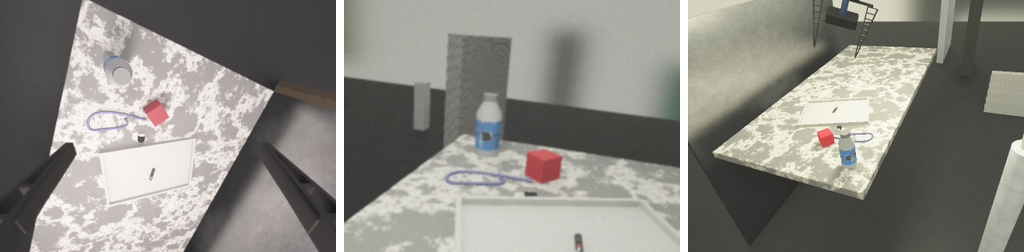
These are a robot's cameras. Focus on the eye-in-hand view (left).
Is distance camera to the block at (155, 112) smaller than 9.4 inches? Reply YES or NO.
NO
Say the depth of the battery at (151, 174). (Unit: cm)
Close to 58.0 centimeters.
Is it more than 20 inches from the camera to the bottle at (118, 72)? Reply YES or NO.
NO
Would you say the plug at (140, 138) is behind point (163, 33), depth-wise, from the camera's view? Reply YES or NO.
NO
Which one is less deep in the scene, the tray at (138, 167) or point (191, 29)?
Looks like the tray at (138, 167).
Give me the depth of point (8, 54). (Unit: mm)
I'd say 873 millimeters.
